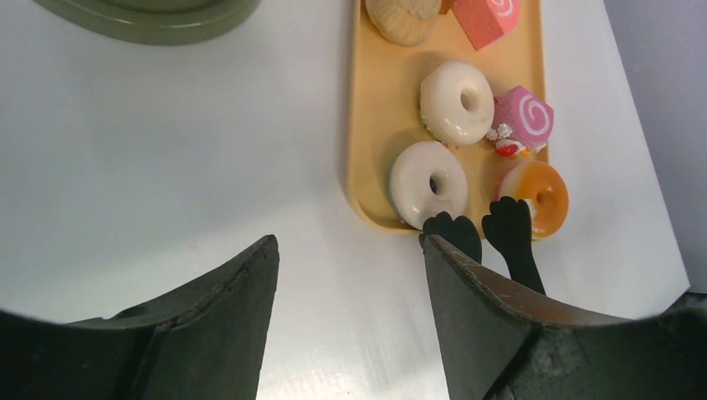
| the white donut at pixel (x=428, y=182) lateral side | Right |
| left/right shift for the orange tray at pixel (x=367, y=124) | Right by 1.1 cm |
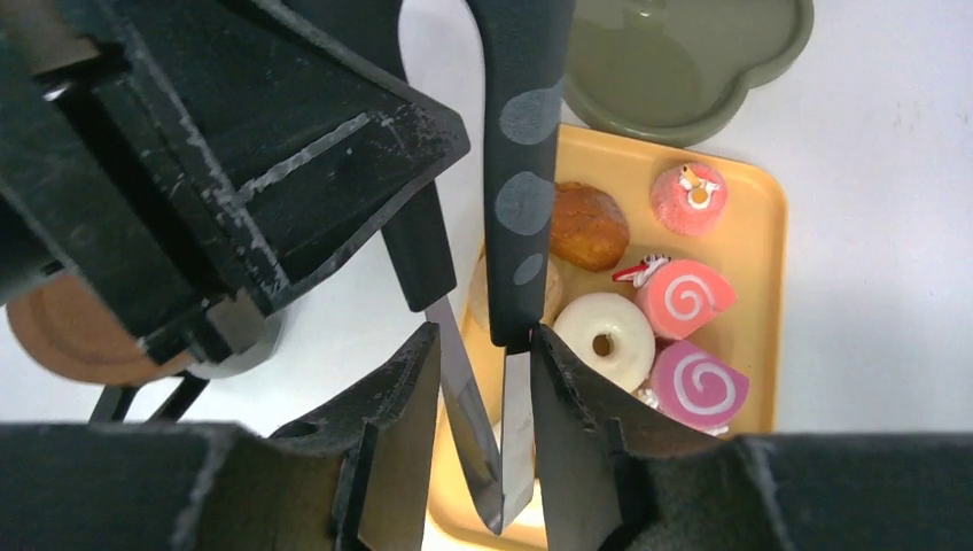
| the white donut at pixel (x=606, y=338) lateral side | Right |
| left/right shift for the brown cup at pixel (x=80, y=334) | Left by 18.8 cm |
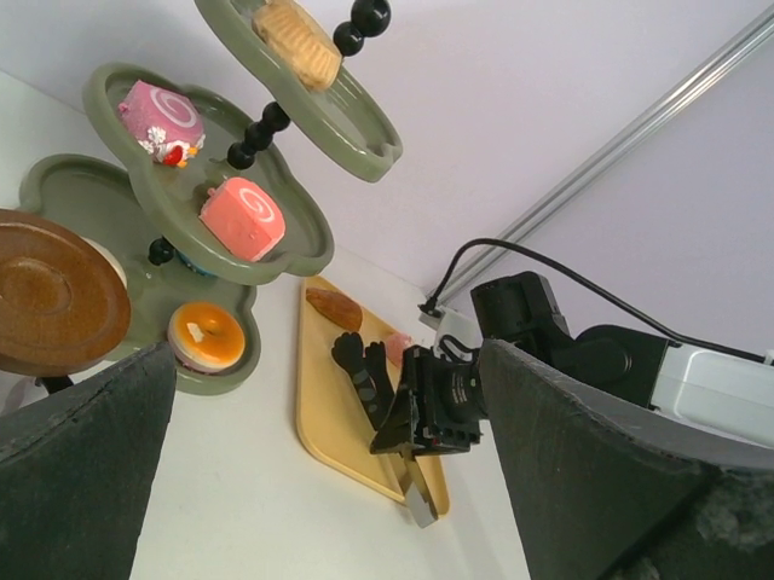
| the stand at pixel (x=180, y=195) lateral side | Left |
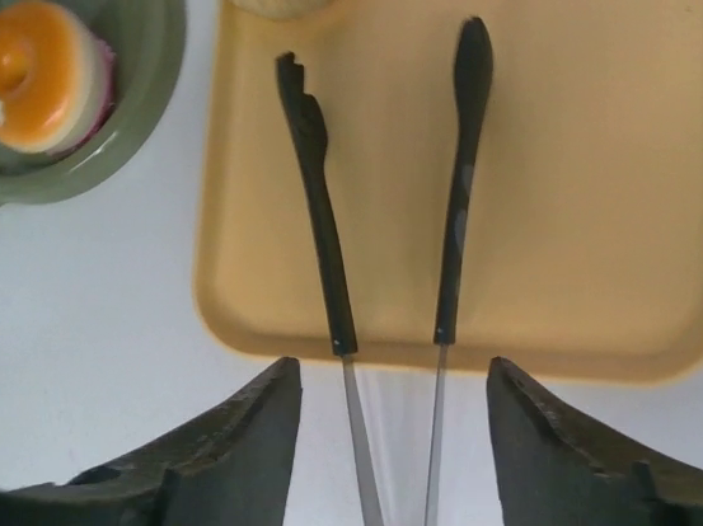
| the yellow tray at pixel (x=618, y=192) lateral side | Right |
